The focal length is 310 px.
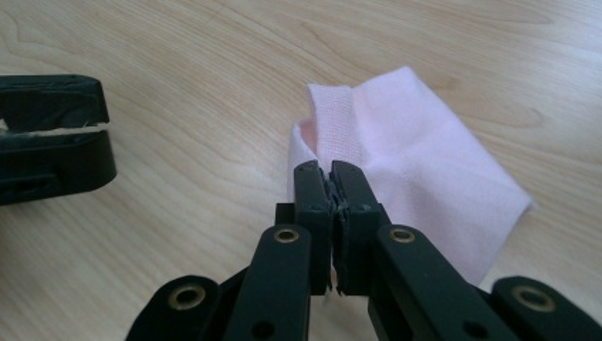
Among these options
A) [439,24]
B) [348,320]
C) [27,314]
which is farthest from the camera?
[439,24]

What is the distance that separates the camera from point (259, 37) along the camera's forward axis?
192 millimetres

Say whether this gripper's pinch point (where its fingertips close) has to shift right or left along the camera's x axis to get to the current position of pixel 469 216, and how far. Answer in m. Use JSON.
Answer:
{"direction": "right", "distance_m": 0.044}

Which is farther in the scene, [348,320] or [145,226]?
[145,226]

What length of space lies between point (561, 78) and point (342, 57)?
10.8 cm

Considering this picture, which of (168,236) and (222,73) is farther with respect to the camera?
(222,73)

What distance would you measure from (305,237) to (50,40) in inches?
10.38

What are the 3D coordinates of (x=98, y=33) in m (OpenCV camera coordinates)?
(-0.144, -0.098, 0.219)

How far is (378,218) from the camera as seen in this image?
0.077m

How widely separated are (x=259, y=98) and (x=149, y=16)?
0.120 metres

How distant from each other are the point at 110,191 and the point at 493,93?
20.0 cm

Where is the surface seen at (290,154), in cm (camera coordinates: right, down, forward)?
(-0.4, -0.7, 13.4)

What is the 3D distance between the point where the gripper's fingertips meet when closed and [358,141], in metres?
0.024

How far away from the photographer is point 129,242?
5.71 inches

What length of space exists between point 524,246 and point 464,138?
4.8 cm

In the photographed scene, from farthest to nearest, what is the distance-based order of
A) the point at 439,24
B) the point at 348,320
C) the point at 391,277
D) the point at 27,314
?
the point at 439,24, the point at 27,314, the point at 348,320, the point at 391,277

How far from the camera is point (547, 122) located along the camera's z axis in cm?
14.0

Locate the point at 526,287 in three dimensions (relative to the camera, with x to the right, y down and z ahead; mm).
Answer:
(43, 22, 58)

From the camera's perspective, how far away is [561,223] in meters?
0.121

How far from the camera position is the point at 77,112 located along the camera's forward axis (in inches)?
5.65

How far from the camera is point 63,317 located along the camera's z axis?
0.135 m

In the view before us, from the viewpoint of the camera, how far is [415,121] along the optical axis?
122 millimetres

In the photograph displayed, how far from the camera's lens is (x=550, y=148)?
134mm

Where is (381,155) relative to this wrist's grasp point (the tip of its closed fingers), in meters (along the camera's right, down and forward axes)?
(0.022, -0.012, 0.005)

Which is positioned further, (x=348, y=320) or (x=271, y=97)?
(x=271, y=97)

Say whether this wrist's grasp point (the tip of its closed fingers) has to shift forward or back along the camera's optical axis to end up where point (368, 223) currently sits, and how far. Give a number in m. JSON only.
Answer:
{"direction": "back", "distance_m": 0.035}

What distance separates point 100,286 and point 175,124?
0.287 ft
